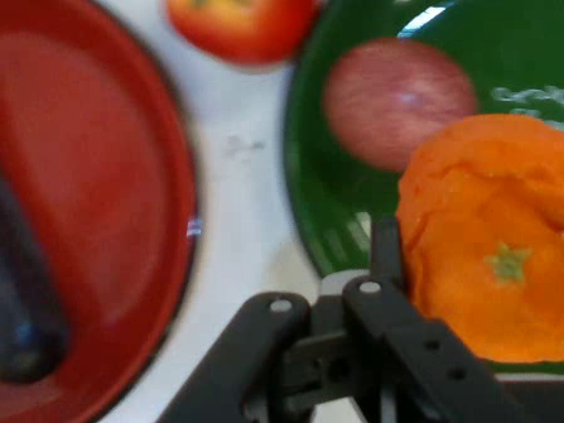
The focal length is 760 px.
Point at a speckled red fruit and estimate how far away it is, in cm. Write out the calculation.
Location: (394, 90)
Edges: (338, 140), (446, 55)
Apparent span = √((446 - 338)² + (140 - 55)²) = 137 px
Physical span ≈ 6.0 cm
Depth = focal length · physical span / apparent span = 760 · 6.0 / 137 = 33.3 cm
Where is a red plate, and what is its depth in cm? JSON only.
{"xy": [77, 111], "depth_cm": 39.4}
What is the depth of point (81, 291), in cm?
38.1
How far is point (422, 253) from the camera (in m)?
0.156
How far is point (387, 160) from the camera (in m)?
0.326
